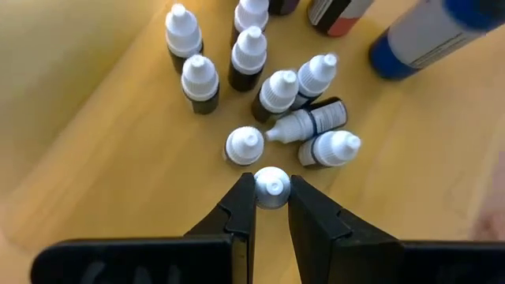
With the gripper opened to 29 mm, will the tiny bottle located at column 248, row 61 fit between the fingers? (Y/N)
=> Y
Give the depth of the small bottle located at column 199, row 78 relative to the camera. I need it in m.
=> 0.114 m
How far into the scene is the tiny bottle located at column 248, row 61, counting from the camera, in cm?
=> 12.5 cm
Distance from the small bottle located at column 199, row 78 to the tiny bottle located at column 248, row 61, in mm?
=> 27 mm
